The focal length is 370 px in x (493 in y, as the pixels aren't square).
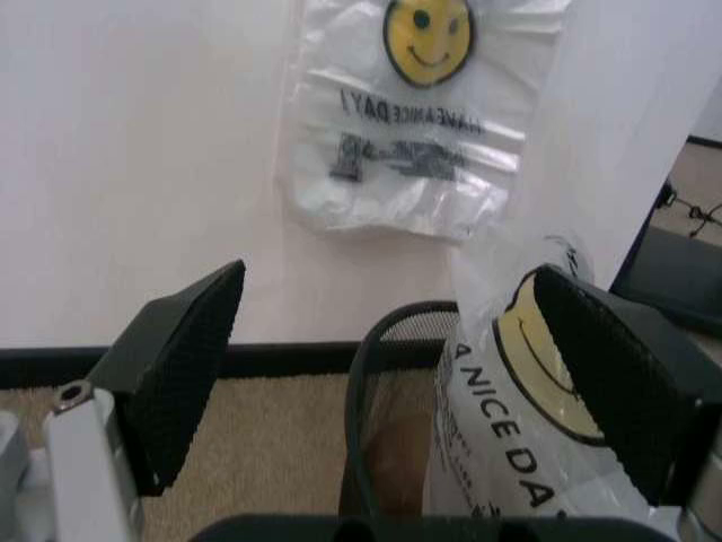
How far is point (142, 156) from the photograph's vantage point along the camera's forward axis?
1.357ft

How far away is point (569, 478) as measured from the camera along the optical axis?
23.1cm

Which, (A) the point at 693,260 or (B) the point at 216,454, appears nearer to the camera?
(B) the point at 216,454

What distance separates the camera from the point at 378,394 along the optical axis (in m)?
0.352

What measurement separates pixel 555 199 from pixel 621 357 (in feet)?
1.926

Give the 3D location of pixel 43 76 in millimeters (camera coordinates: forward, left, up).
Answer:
(361, 310, 148)

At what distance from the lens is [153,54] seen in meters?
0.376

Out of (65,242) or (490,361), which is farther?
(65,242)

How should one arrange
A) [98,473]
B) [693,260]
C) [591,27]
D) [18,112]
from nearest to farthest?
[98,473]
[18,112]
[591,27]
[693,260]

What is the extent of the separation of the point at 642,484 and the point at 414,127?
1.379 feet

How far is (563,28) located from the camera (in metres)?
0.479

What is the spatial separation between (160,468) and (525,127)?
51.3 cm

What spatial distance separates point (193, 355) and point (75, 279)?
476 millimetres

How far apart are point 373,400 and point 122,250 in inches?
13.52

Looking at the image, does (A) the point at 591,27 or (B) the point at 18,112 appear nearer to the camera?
(B) the point at 18,112

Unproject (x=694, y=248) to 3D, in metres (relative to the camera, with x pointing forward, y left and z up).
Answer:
(1.240, -1.145, 0.068)

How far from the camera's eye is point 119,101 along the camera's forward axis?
385 mm

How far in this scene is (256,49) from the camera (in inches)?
15.64

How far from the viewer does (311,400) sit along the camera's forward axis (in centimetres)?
59.1

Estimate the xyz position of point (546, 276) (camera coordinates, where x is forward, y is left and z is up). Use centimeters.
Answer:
(11.4, -5.9, 0.0)

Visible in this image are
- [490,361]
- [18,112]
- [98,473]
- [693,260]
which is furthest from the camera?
[693,260]

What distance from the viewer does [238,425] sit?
532 millimetres

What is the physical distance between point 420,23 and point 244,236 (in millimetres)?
288
